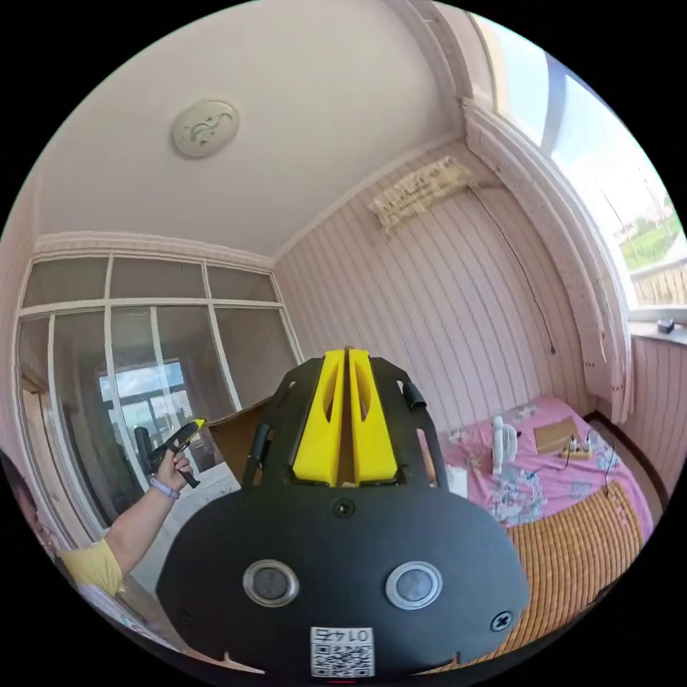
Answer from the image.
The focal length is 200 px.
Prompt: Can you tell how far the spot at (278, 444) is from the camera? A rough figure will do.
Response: It's 0.07 meters away.

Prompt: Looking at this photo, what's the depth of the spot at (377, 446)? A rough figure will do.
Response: The depth is 0.07 meters.

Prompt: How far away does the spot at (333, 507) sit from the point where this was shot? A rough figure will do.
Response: Somewhere near 0.04 meters.

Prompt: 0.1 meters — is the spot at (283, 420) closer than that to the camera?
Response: yep

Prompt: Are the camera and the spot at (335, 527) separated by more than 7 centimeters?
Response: nope

